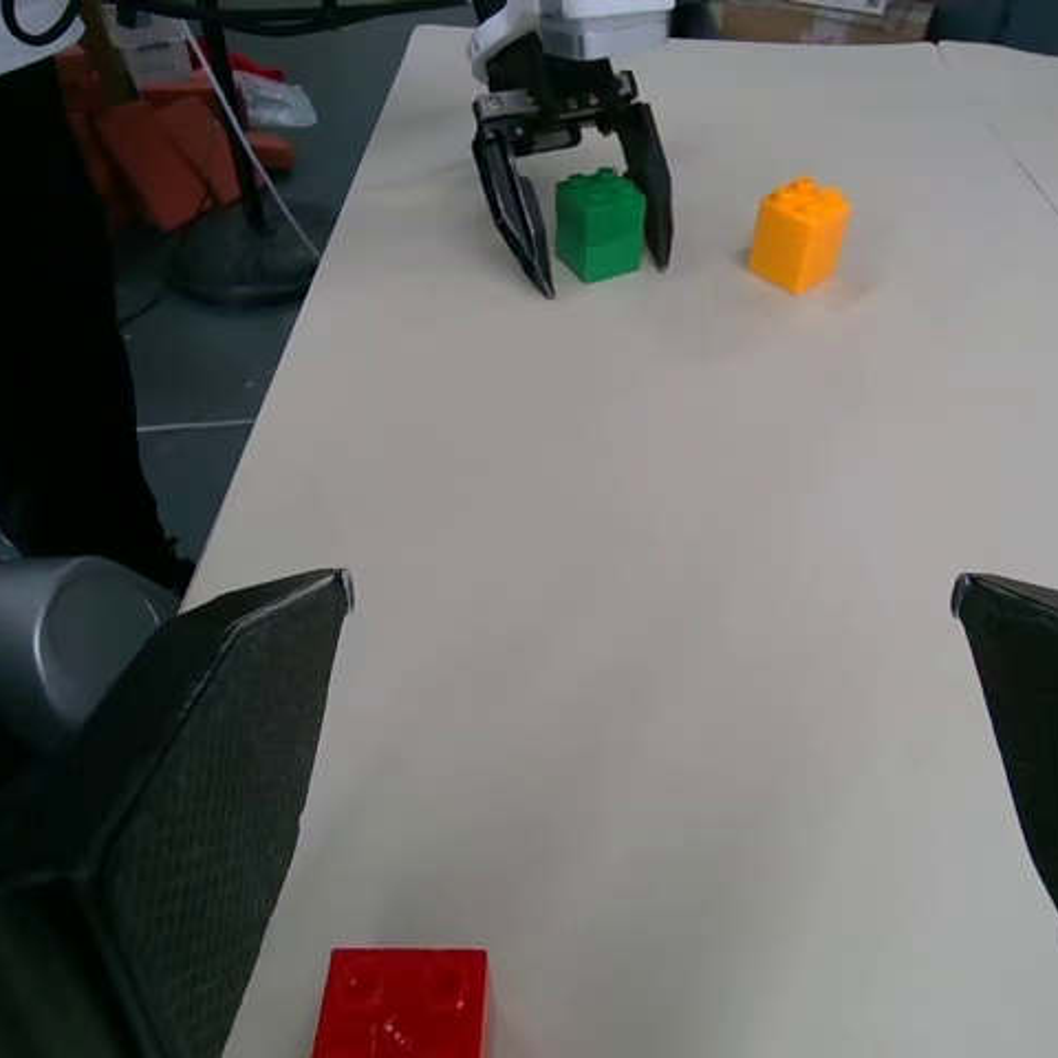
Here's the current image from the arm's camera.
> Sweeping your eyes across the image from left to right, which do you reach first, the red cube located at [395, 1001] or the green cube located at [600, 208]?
the red cube
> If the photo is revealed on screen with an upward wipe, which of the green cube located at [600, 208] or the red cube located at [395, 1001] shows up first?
the red cube
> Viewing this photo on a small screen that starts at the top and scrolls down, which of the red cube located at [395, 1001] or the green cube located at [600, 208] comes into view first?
the green cube
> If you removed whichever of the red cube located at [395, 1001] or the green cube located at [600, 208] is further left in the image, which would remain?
the green cube
